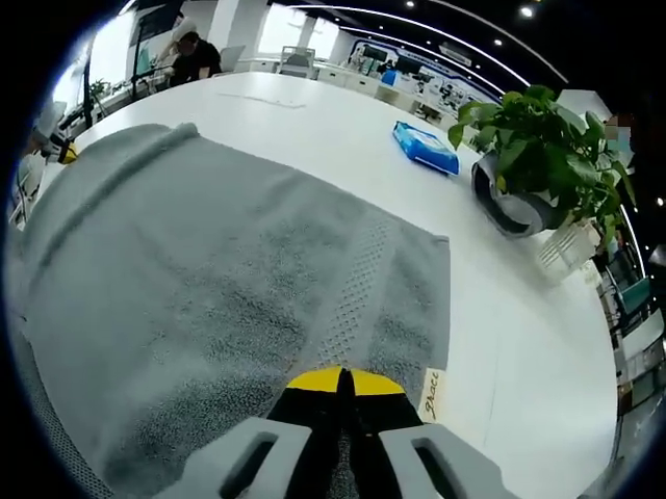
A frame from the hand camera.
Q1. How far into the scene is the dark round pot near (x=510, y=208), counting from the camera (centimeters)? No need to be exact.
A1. The depth of the dark round pot near (x=510, y=208) is 28 centimeters.

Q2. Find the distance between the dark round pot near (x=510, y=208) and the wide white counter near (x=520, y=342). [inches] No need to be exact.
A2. A string stretched from the dark round pot near (x=510, y=208) to the wide white counter near (x=520, y=342) would measure 9 inches.

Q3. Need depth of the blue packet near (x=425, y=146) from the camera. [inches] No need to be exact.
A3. From where the picture was taken, the blue packet near (x=425, y=146) is about 13 inches away.

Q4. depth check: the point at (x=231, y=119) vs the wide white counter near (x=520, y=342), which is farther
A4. Checking the point at (x=231, y=119) against the wide white counter near (x=520, y=342), the farther from the camera turns out to be the point at (x=231, y=119).

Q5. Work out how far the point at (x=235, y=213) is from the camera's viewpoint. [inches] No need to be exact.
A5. The point at (x=235, y=213) is at a depth of 6 inches.

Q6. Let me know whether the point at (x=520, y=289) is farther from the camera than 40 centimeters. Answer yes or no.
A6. No.

